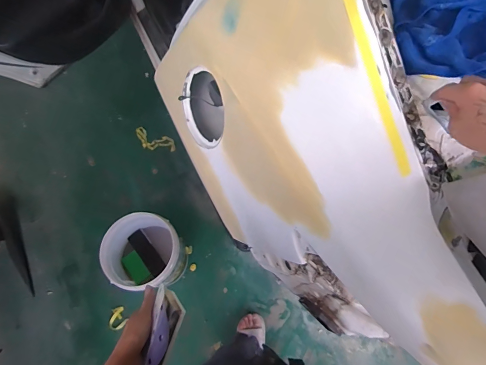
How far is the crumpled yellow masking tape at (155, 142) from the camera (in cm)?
171.1
